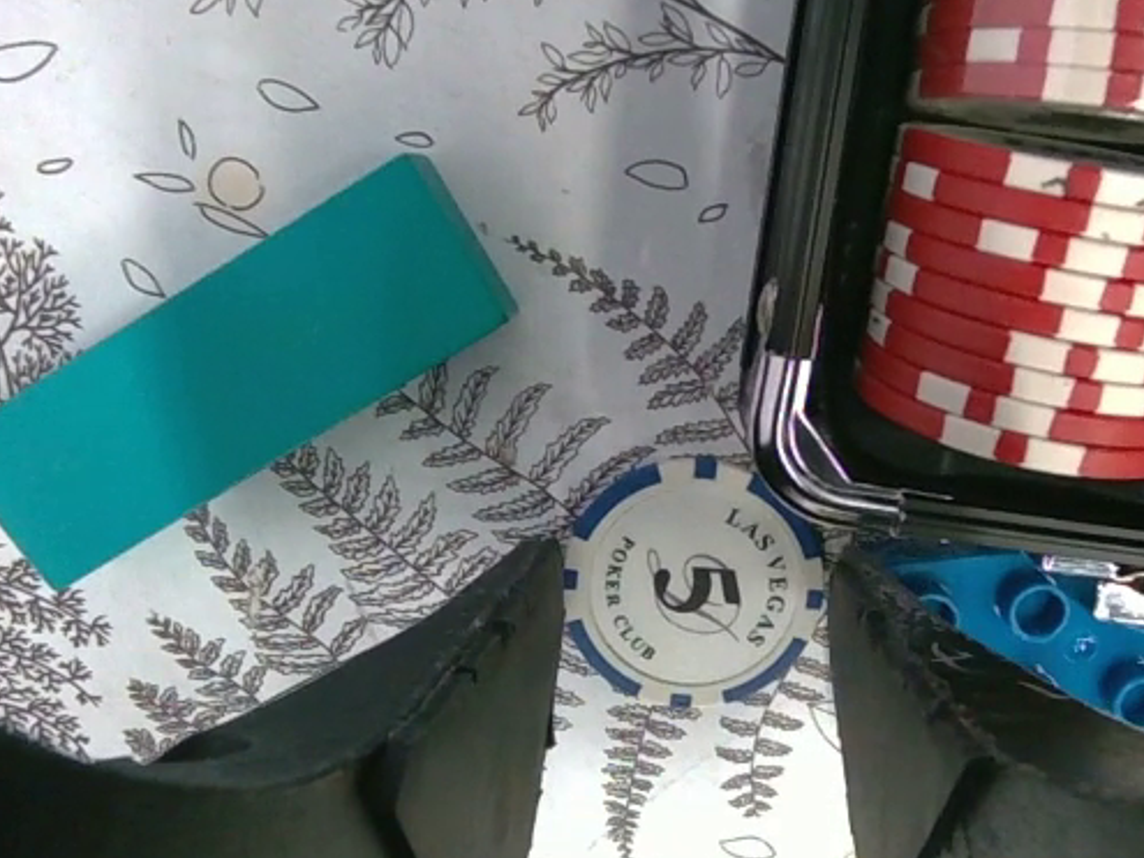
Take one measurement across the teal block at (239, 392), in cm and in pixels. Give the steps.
Physical size ~ 2.4 cm
Endpoints: (179, 294), (278, 455)
Size in the image = sqrt((278 - 179)**2 + (455 - 294)**2) = 189 px
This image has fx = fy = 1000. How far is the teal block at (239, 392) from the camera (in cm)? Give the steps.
Distance from the camera = focal length * physical size / size in the image = 1000 * 2.4 / 189 = 12.7 cm
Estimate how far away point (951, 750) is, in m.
0.076
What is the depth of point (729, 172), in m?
0.139
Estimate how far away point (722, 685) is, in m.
0.158
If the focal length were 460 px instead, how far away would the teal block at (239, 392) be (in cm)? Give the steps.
Distance from the camera = focal length * physical size / size in the image = 460 * 2.4 / 189 = 5.8 cm
